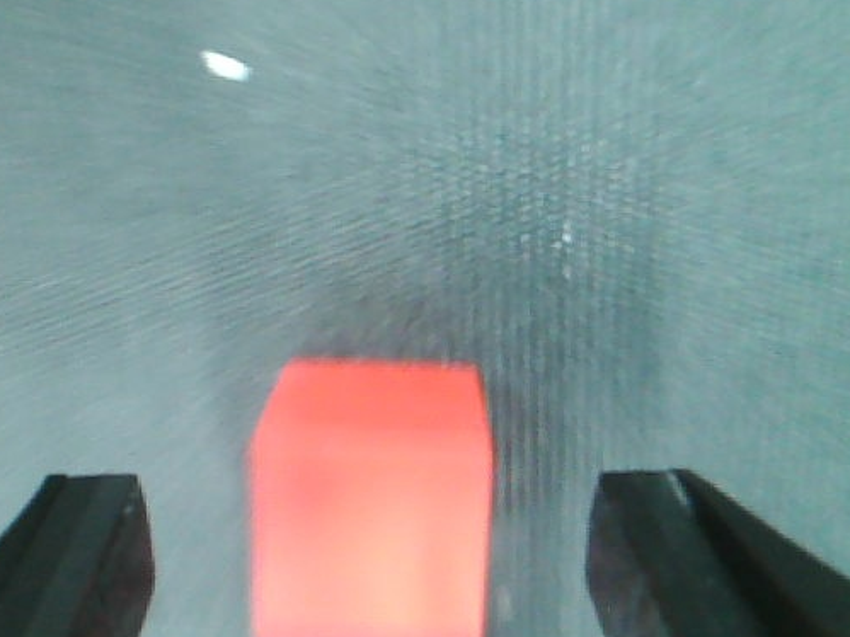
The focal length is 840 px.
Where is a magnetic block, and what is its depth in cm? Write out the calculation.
Pixel: (372, 448)
Edge pixels: (253, 502), (489, 515)
Apparent size = sqrt((489 - 253)^2 + (515 - 502)^2) = 236 px
Real size: about 3.9 cm
Distance from the camera = focal length * real size / apparent size = 840 * 3.9 / 236 = 13.9 cm
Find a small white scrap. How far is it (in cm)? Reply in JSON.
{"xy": [220, 65], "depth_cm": 14.9}
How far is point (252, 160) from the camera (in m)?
0.153
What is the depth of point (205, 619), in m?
0.180
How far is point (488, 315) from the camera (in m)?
0.154
